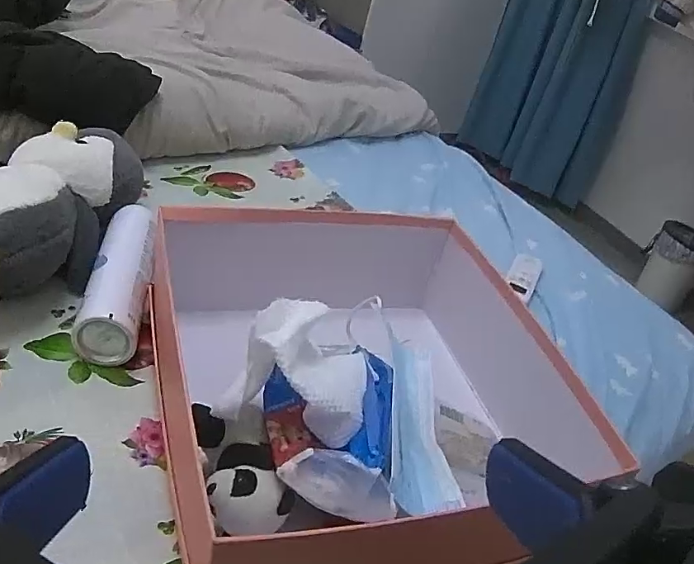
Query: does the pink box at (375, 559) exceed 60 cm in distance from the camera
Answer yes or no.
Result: no
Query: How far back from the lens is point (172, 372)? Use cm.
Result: The depth of point (172, 372) is 39.9 cm.
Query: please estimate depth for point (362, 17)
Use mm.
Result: The camera sees point (362, 17) at a depth of 2061 mm.
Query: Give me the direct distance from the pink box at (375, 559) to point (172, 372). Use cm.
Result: As the crow flies, the pink box at (375, 559) to point (172, 372) is 18.0 cm.
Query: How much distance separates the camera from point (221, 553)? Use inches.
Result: From the viewpoint of this photo, point (221, 553) is 11.2 in away.
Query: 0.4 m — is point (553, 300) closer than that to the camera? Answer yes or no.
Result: no
